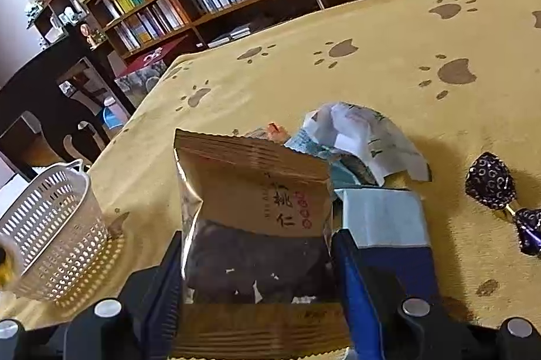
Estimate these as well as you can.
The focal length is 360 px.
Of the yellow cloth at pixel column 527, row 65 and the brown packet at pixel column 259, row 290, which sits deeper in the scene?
That's the yellow cloth.
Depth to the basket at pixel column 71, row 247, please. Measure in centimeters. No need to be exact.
Roughly 31 cm from the viewpoint.
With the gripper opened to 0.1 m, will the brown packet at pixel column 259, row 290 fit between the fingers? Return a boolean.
True
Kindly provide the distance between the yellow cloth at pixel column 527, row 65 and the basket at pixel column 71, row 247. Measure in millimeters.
My estimate is 462 mm.
